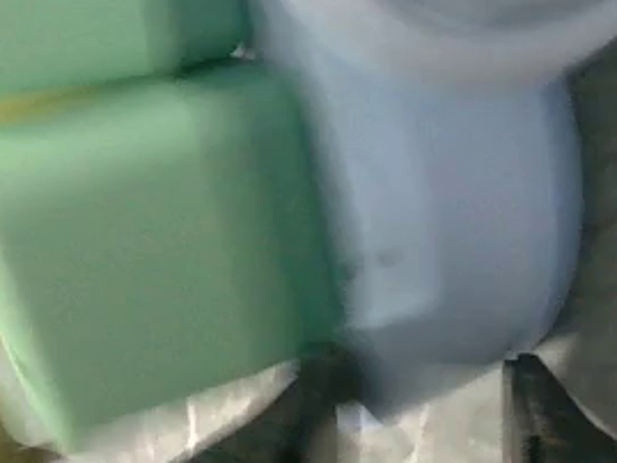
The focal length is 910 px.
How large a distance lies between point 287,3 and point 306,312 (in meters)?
0.046

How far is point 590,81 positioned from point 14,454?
0.139 metres

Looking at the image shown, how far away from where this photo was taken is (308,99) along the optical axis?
128 millimetres

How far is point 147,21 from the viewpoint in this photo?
0.413 ft

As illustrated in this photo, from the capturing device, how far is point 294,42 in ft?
0.412

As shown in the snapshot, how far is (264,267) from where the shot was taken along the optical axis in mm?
131

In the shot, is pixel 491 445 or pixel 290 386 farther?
pixel 491 445

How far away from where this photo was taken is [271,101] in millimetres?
127

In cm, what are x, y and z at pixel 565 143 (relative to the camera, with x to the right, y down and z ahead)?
(3.8, -1.3, 13.0)

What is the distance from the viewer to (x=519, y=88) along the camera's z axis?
12.5cm

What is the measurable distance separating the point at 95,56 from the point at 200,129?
0.017 metres

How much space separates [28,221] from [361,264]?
4.4cm

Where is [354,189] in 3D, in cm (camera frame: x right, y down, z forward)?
(0.7, -0.6, 12.7)

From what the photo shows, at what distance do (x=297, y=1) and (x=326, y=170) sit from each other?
27 millimetres

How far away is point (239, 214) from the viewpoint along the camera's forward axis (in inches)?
5.02

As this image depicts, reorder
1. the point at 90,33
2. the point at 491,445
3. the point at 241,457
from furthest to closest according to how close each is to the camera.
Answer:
1. the point at 491,445
2. the point at 90,33
3. the point at 241,457

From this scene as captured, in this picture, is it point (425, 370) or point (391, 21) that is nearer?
point (391, 21)

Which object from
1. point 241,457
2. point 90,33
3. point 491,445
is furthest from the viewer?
point 491,445

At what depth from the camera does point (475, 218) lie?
0.418ft

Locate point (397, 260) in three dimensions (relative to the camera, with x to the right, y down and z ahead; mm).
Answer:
(13, 4, 129)

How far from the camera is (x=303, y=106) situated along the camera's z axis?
0.423 feet

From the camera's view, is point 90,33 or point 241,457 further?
point 90,33

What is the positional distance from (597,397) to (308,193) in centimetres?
5.8
